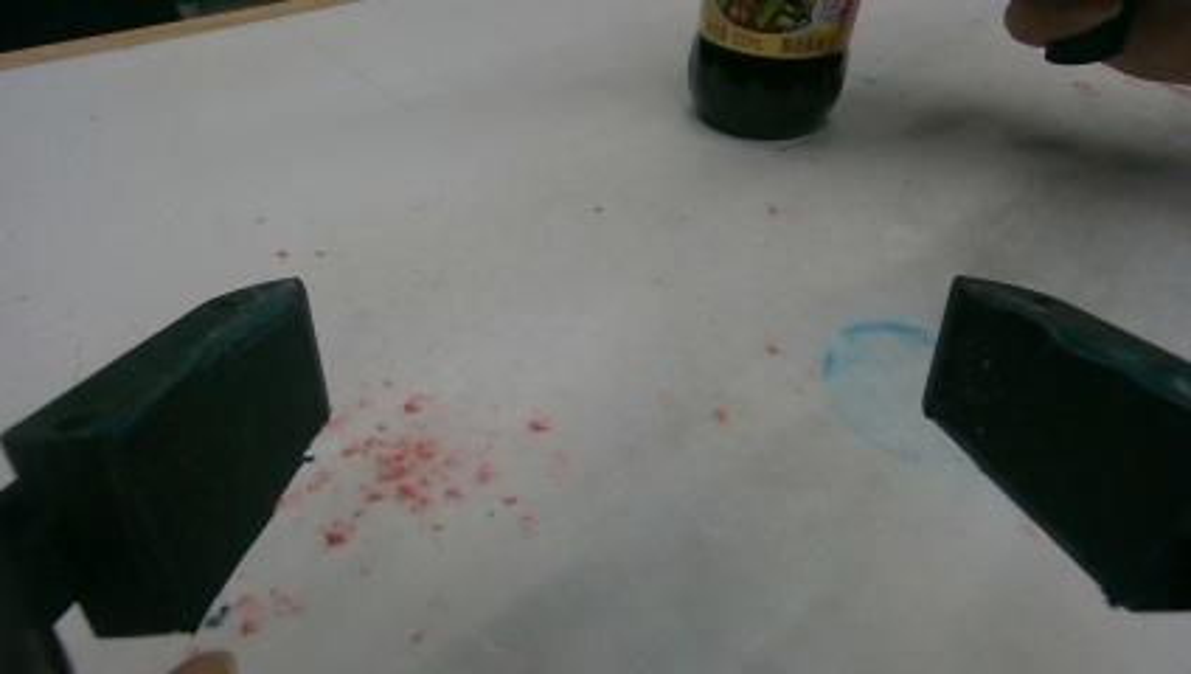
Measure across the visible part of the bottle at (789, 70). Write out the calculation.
Actual size ~ 6.3 cm
Opposite edges: (689, 70), (846, 70)
Size in the image = 846 - 689 = 157 px
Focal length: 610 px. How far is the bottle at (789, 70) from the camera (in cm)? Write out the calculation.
Distance from the camera = focal length * actual size / size in the image = 610 * 6.3 / 157 = 24.5 cm
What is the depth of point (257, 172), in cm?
23.0
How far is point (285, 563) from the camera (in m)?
0.122
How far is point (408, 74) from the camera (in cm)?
30.2
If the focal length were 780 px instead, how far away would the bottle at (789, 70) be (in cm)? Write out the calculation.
Distance from the camera = focal length * actual size / size in the image = 780 * 6.3 / 157 = 31.3 cm
